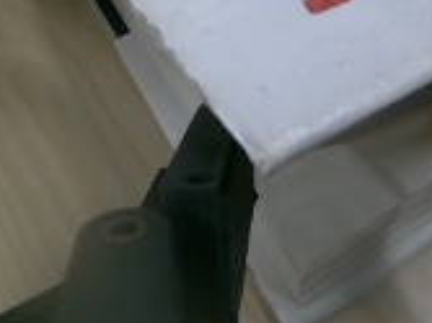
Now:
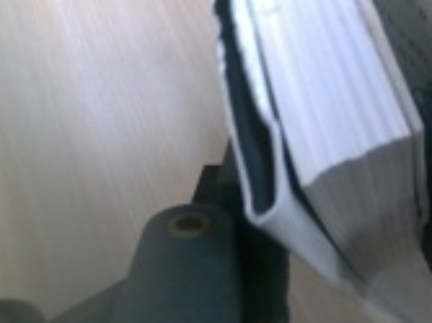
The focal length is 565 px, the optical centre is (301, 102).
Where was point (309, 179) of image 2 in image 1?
moved
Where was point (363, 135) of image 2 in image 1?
moved
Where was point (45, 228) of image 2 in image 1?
hidden
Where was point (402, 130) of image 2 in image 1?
moved
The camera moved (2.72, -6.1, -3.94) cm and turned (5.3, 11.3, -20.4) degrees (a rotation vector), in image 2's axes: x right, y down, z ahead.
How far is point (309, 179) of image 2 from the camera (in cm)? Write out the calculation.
Match in image 1: it moved, so can't triangulate
Depth by eye ≈ 6.8 cm
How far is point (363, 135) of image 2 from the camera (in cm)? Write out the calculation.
Match in image 1: it moved, so can't triangulate
Depth by eye ≈ 7.0 cm
